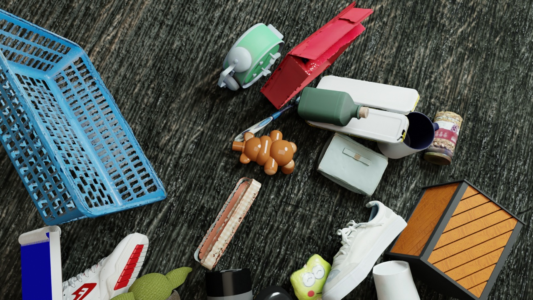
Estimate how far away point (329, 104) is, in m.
0.717
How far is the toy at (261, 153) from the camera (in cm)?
77.1
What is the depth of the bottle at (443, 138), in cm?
82.8
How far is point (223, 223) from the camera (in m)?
0.704
